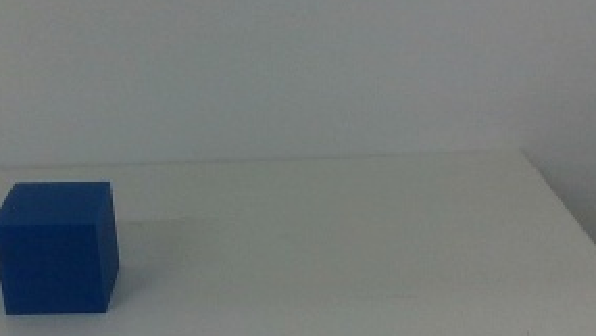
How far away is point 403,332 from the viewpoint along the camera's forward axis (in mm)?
449

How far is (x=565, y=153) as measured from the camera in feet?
2.208

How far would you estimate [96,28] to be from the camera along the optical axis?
61.5 cm

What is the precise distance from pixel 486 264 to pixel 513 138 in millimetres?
175

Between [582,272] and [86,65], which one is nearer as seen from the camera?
[582,272]

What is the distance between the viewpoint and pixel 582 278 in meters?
0.497

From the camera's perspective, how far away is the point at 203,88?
0.637 metres

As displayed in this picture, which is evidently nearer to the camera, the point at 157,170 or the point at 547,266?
the point at 547,266

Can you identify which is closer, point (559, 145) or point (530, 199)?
point (530, 199)

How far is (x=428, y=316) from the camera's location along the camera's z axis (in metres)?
0.463

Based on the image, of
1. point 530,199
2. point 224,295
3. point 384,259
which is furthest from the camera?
point 530,199

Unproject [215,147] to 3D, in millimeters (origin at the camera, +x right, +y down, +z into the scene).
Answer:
(-57, -15, 654)

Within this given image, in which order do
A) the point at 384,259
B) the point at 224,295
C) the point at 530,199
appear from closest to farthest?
the point at 224,295 → the point at 384,259 → the point at 530,199

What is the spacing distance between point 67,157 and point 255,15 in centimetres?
16.4

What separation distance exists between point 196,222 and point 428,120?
187 millimetres

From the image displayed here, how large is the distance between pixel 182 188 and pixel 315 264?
138 mm

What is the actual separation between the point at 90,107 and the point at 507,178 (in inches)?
11.08

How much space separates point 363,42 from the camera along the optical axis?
631 millimetres

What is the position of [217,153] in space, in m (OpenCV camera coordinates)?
(-0.056, -0.010, 0.656)

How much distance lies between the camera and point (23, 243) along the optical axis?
0.448 metres

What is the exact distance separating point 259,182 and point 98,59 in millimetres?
134

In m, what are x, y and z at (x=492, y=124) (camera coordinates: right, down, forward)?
(0.133, -0.030, 0.661)

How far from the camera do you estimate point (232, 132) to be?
651 mm
